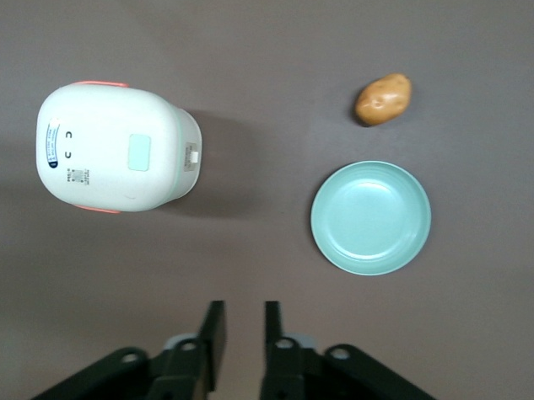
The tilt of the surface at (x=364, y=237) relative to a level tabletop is 1°.
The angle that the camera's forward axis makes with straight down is 8°.
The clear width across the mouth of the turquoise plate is 7.3 in.
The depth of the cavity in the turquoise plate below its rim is 0.6 in.
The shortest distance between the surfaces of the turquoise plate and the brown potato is 2.4 in.
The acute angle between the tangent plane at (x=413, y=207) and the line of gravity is 69°.
